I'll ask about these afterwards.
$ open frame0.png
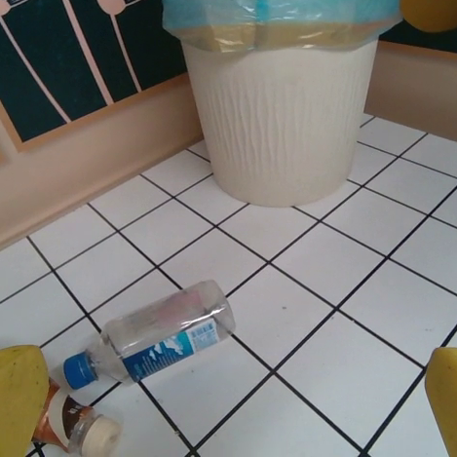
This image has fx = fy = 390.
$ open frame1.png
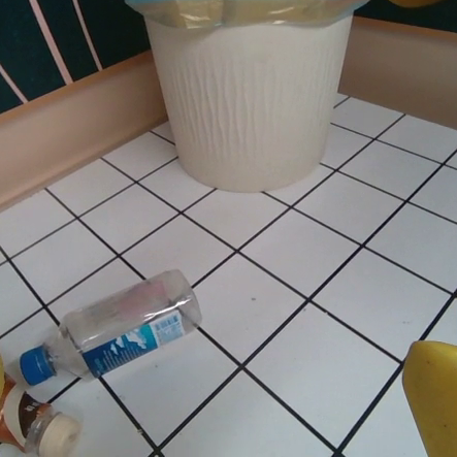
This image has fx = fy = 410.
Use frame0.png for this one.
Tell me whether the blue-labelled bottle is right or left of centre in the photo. Left
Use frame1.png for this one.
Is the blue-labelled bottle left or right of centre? Left
